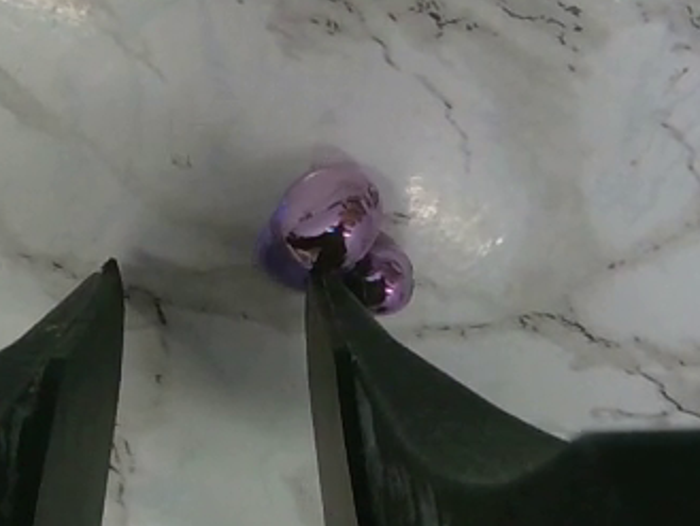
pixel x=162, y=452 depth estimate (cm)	17.5
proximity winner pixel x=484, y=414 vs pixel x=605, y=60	pixel x=484, y=414
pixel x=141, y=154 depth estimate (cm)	14.2
